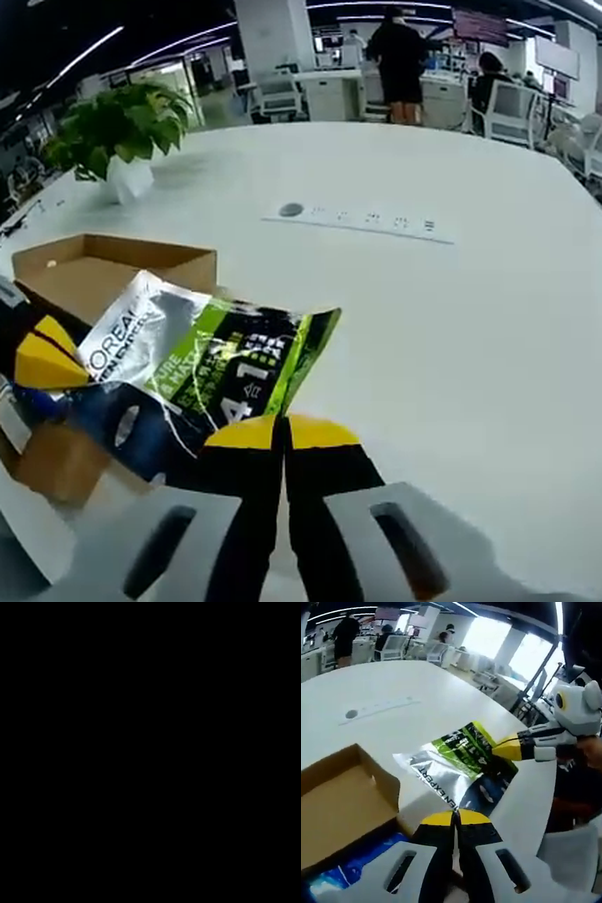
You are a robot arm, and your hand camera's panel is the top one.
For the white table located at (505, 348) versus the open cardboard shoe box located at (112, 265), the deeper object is the open cardboard shoe box.
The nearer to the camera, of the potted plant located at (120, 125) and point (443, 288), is point (443, 288).
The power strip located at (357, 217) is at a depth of 41.6 cm.
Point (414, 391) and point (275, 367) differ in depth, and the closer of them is point (275, 367).
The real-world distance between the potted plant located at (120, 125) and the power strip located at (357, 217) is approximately 53.2 cm.
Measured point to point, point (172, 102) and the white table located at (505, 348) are 75.3 cm apart.
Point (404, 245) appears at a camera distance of 35.9 cm.
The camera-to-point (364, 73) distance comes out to 218.3 cm.
